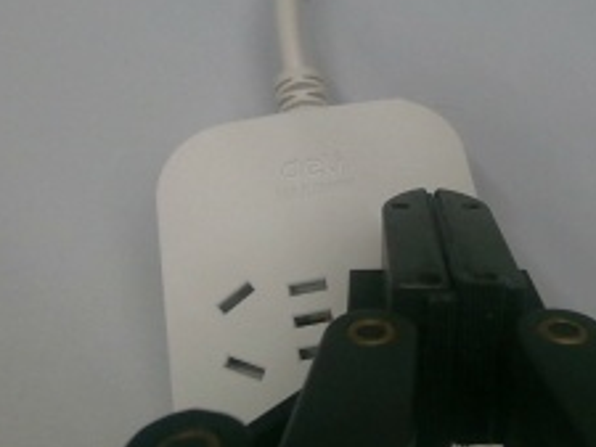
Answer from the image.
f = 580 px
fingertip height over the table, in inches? around 1.7 in
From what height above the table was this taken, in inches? around 6.0 in
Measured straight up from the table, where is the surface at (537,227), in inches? around 0.0 in
